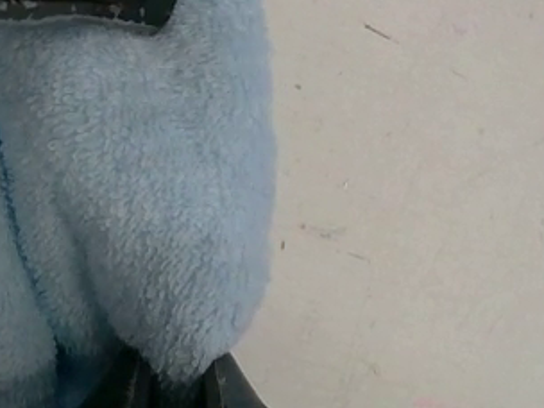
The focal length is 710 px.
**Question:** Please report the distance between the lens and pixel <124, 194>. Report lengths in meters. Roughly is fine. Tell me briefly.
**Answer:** From the lens, pixel <124, 194> is about 0.13 meters away.

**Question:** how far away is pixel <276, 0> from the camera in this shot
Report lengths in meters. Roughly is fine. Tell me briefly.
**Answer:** The range from the camera to pixel <276, 0> is 0.19 meters.

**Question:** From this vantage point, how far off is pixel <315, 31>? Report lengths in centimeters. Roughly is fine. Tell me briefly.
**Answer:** Pixel <315, 31> appears at a camera distance of 20 centimeters.

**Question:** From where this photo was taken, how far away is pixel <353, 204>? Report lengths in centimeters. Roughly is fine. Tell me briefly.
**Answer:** Pixel <353, 204> sits 21 centimeters from the camera.

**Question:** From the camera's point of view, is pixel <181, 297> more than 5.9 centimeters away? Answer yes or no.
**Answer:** yes

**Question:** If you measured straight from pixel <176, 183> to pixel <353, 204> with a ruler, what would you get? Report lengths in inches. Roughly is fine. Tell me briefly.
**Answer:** The distance of pixel <176, 183> from pixel <353, 204> is about 3 inches.

